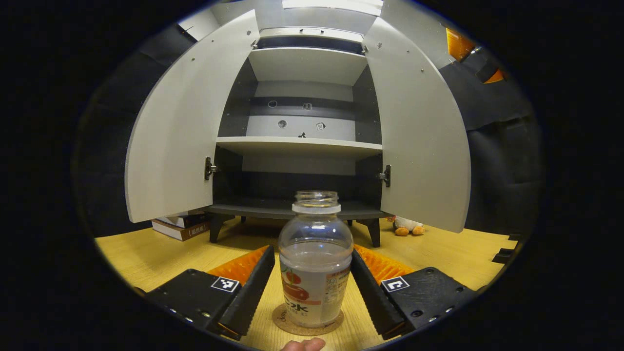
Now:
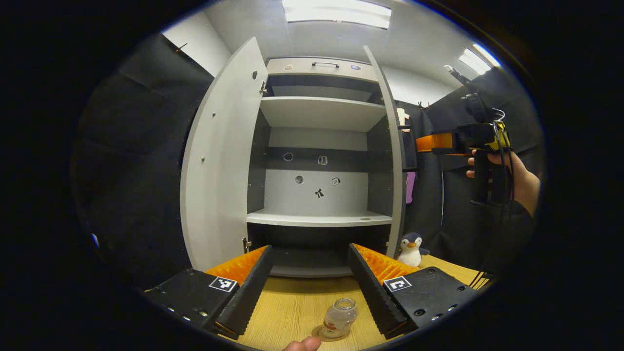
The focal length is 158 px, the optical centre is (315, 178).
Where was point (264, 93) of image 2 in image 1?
[254, 47]
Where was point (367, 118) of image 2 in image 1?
[352, 70]
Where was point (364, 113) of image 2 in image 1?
[349, 64]
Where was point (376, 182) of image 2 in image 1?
[363, 129]
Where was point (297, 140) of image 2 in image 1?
[282, 90]
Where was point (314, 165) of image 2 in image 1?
[298, 111]
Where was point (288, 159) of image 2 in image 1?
[272, 105]
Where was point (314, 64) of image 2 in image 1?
[303, 29]
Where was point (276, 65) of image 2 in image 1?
[267, 31]
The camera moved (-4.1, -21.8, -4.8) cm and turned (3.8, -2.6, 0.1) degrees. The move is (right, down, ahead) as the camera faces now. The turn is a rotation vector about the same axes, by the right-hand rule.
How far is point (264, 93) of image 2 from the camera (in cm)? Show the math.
In image 1: (254, 47)
Lens distortion: too large to triangulate
Estimated depth ≈ 45.0 cm
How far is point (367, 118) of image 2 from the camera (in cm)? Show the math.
In image 1: (352, 70)
Lens distortion: too large to triangulate
Estimated depth ≈ 56.0 cm
